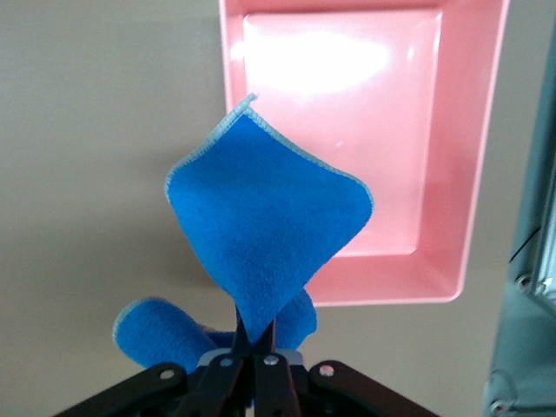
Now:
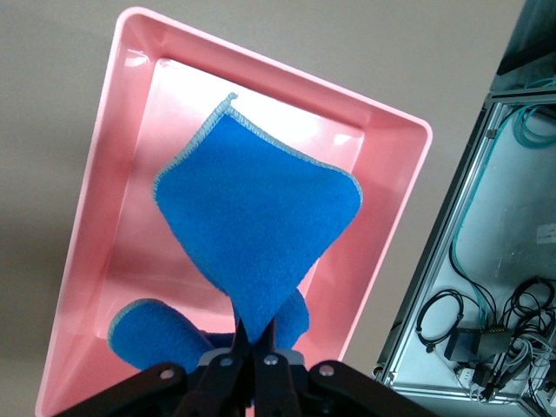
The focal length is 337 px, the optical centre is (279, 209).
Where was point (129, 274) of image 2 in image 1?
hidden
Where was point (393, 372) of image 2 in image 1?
[542, 281]
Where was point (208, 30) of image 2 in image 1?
out of view
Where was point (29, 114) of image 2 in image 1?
[170, 98]
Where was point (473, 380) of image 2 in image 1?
out of view
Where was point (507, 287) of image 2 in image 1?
out of view
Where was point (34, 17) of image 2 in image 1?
[154, 23]
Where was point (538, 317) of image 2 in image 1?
out of view
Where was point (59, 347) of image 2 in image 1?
hidden
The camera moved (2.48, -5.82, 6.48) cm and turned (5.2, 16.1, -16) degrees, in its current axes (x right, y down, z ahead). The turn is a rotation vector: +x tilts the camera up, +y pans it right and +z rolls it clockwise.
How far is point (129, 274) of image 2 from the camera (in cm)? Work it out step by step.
Match in image 1: hidden, so can't triangulate
Depth by eye: about 35.0 cm
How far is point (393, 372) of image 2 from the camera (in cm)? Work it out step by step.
Match in image 1: (542, 281)
Lens distortion: small
Without the rotation = (542, 281) rotated by (-5.2, -16.1, 16) degrees = (392, 351)
Parallax in y = 351 - 372 = -21 px
Pixels from centre = 351 - 209 = 142 px
Depth = (focal length * move down - pixels from centre * move ahead) / parallax = (337 * (-5.82) - 142 * 6.48) / (-21) = (-1961.34 - 920.16) / (-21) = -2881.5 / (-21) = 137.2 cm
